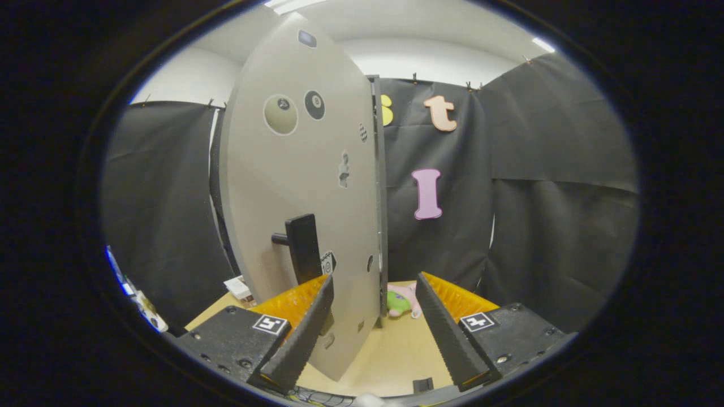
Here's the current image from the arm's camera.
Question: How far from the camera would you say pixel 410,197 is in cm? Roughly is fine. Number only.
Answer: 102

Question: How far from the camera would you say pixel 422,325 is in cm? Roughly is fine. Number only.
Answer: 56

Question: How far from the camera would you say pixel 518,151 is in cm? Roughly is fine. Number only.
Answer: 71

Question: How far from the camera would you say pixel 413,104 is in cm? Roughly is fine. Number only.
Answer: 94

Question: How far from the camera would you say pixel 444,203 is in cm? Roughly is fine. Number only.
Answer: 103

Question: How far from the camera would you say pixel 443,204 is in cm? Roughly is fine. Number only.
Answer: 103

Question: Pixel 482,277 is how far from the camera in cm? Roughly is fine. Number only.
Answer: 108

Question: Quick check: how far is pixel 482,277 from pixel 422,325 in cm? Roughly is fine. Number only.
Answer: 82

